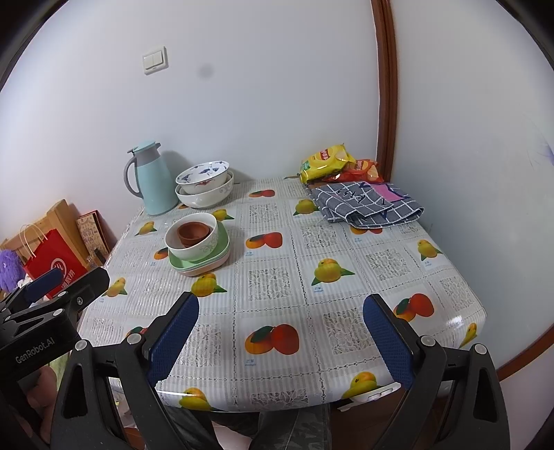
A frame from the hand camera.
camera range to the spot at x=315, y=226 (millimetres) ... 501
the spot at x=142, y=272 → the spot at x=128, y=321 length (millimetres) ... 137
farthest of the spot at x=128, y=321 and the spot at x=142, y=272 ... spot at x=142, y=272
